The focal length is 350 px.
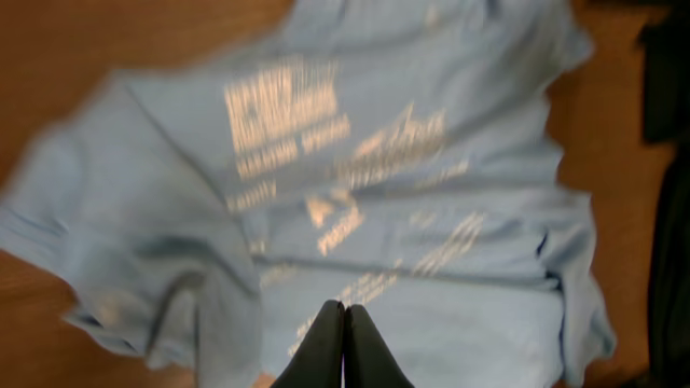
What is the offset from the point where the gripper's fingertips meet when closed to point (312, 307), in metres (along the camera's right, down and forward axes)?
(-0.027, 0.059, 0.193)

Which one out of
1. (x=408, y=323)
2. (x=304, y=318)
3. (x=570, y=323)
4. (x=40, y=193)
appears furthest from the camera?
(x=570, y=323)

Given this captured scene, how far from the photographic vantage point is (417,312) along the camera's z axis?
1.063ft

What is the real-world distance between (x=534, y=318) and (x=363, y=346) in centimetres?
37.2

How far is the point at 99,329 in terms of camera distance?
225 millimetres

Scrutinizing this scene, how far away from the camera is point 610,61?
414mm

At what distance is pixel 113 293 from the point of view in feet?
0.751

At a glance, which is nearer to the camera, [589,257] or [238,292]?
[238,292]

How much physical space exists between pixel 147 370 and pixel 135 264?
0.082 metres

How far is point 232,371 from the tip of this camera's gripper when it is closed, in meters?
0.179

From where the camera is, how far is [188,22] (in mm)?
256

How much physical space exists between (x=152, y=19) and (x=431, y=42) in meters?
0.234

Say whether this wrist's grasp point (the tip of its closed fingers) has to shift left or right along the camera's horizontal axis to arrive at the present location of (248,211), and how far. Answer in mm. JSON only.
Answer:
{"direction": "left", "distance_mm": 74}

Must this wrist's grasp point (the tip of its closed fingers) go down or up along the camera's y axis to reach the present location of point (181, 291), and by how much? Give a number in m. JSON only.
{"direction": "down", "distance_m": 0.031}

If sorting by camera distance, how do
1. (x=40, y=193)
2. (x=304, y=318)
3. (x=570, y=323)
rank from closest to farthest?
(x=40, y=193) → (x=304, y=318) → (x=570, y=323)

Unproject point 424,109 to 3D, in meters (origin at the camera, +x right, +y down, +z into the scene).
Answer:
(0.073, -0.080, 0.327)

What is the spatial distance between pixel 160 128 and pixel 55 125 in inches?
2.45

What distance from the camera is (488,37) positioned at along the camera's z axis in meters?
0.351

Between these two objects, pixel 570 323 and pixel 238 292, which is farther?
pixel 570 323

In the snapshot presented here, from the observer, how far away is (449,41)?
0.335m

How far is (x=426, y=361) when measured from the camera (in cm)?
32.5

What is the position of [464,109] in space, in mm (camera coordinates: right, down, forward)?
(116, -84, 343)

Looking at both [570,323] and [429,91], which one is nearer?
[429,91]

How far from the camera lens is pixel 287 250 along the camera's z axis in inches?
11.17

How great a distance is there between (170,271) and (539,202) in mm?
353

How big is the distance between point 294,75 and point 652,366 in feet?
1.917

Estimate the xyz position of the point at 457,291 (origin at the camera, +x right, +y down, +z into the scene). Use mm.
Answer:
(108, 94, 340)
